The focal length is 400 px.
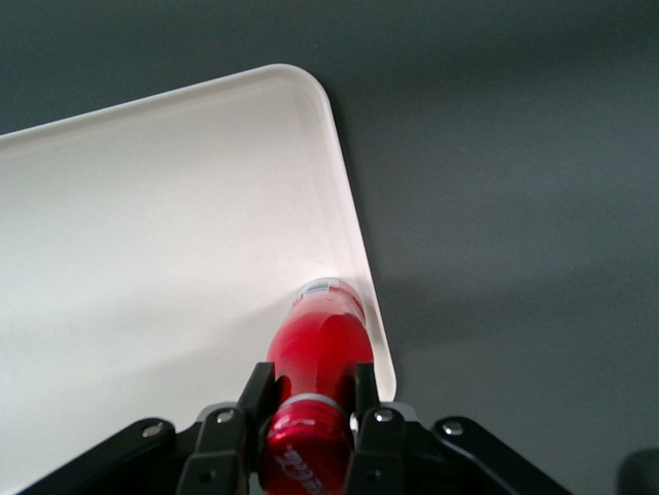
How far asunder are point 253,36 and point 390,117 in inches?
4.34

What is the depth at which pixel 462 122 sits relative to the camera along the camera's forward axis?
280 millimetres

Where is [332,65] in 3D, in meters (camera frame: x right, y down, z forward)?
(-0.002, -0.127, 0.276)

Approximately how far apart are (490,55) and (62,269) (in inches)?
13.60

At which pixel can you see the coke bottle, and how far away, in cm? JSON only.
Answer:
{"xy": [316, 357], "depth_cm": 14.9}

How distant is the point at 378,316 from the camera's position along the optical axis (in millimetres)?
290

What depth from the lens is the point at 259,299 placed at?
293 millimetres

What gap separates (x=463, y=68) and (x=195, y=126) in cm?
19.3

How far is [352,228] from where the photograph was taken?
0.285 meters

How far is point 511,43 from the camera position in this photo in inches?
10.79

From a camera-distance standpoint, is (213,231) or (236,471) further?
(213,231)

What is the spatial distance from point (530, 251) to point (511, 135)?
0.085 metres

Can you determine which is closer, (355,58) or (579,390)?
(355,58)

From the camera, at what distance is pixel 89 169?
0.925 feet

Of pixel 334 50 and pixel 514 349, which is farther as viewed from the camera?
pixel 514 349

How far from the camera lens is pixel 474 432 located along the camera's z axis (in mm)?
98

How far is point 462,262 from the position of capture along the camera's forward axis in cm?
29.3

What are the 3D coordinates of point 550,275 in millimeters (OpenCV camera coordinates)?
(161, 21, 294)
